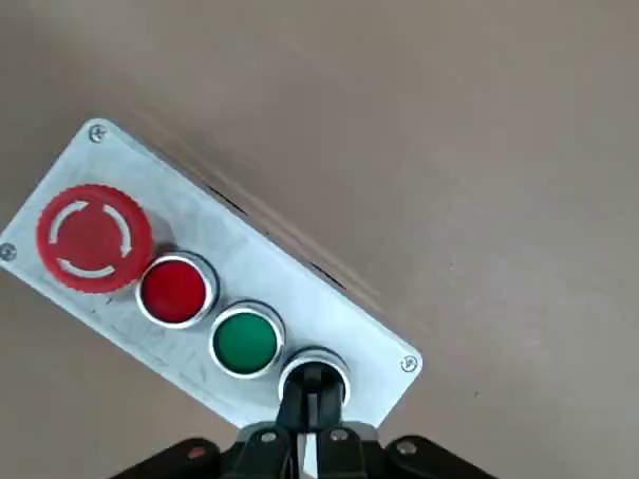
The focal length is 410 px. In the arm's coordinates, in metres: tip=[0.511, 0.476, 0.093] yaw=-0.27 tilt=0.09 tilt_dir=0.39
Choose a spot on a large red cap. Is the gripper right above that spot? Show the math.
Large red cap: at (90, 238)
Where the gripper would land: (315, 342)
Offset right in the picture ≈ -0.078 m
Offset up in the picture ≈ 0.063 m
Picture right, in the arm's axes = (cos(yaw), sin(yaw)) = (cos(-0.27), sin(-0.27)) = (0.964, -0.267)
Picture up, in the arm's axes = (-sin(yaw), cos(yaw)) = (0.267, 0.964)
Move = offset right × picture right + offset up × picture up = -0.078 × (0.964, -0.267) + 0.063 × (0.267, 0.964) = (-0.058, 0.082) m
Target = tip + move = (0.511, 0.476) + (-0.058, 0.082) = (0.453, 0.558) m
Distance to move = √((-0.058)² + 0.082²) = 0.100 m
Lined up (within 0.02 m)? 0.100 ≥ 0.02, so no
